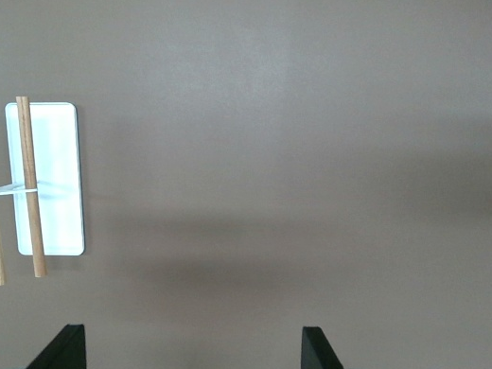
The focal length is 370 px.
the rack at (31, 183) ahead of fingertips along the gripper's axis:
31.7cm
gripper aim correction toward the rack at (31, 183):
23.4cm left, then 5.1cm up
